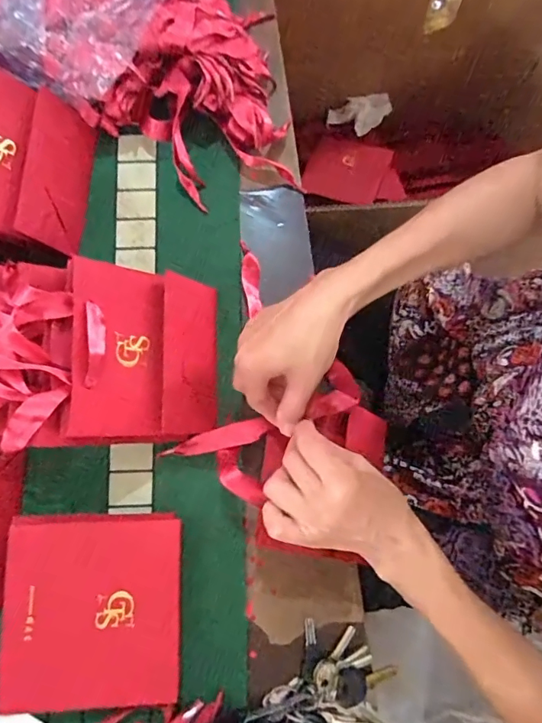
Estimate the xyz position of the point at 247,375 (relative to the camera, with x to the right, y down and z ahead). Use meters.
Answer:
(-0.018, 0.011, 0.366)

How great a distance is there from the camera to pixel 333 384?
1.466 ft

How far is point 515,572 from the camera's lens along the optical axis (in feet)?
1.284

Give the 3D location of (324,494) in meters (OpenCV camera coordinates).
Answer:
(0.037, 0.094, 0.329)

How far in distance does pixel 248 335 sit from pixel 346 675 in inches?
11.93

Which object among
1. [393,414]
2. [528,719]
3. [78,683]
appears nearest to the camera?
[528,719]

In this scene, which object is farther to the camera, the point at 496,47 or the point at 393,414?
the point at 496,47

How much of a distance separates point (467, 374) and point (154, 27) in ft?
1.472

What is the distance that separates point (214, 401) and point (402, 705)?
31.02 inches

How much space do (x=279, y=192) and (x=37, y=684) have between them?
1.570ft

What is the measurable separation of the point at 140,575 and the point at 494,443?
0.312 m

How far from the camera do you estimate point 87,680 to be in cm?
36.5

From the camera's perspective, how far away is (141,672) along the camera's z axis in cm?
37.2

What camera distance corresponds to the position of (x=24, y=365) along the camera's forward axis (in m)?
0.338

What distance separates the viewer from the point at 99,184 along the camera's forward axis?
462 millimetres

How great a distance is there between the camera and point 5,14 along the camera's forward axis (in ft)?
1.336

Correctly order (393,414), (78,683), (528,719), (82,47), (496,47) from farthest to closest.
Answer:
(496,47)
(393,414)
(82,47)
(78,683)
(528,719)

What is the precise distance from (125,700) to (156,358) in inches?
10.59

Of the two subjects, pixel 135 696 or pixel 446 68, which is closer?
pixel 135 696

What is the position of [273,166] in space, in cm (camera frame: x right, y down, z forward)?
(0.3, -19.5, 46.8)

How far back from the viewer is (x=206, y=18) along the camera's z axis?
1.418 ft

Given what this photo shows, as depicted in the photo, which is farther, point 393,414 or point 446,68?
point 446,68

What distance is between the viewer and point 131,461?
0.433 m
